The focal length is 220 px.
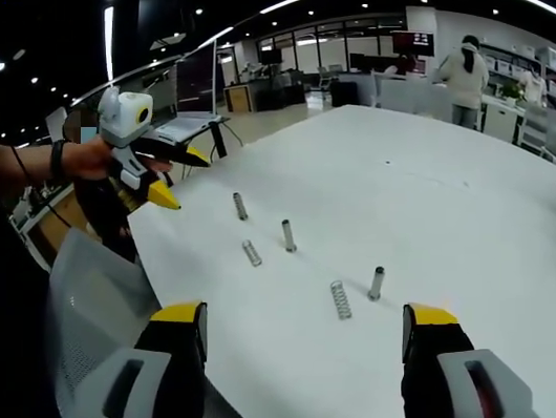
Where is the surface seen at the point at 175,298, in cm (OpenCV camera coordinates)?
(-16.5, 14.0, 30.6)

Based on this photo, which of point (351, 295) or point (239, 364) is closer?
point (239, 364)

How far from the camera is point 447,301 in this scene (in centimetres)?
20.9

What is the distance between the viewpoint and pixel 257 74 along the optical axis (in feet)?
15.884

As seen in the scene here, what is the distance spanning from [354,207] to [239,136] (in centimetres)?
350.6

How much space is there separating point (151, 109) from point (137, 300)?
31.0 centimetres

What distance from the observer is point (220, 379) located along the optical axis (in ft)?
0.654

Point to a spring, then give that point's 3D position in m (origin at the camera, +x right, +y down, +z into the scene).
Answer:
(338, 300), at (0.075, 0.118, 0.259)

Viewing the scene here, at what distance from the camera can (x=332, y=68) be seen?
482.0 centimetres

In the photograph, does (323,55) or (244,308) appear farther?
(323,55)

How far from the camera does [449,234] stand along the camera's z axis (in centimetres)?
29.4

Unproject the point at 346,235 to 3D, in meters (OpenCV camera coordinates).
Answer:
(0.112, 0.044, 0.349)

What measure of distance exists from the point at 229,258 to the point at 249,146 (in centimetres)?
51.9

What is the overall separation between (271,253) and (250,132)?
140.54 inches

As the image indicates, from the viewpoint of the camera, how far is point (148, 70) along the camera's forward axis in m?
4.502

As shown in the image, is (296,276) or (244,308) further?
(296,276)

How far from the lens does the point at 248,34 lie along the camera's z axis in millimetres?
4884

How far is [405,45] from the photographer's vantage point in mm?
2140
